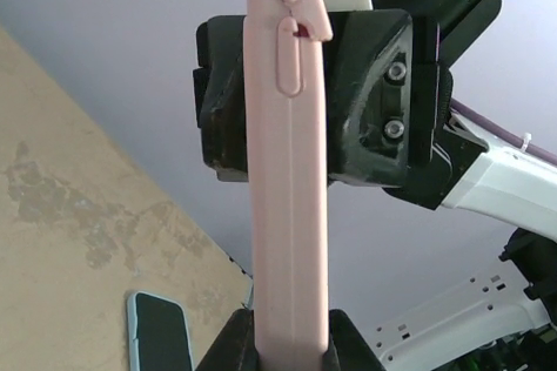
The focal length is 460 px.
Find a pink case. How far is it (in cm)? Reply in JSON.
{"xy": [286, 29], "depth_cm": 7.0}
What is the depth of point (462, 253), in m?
0.79
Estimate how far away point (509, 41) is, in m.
0.66
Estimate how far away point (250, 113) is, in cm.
7.2
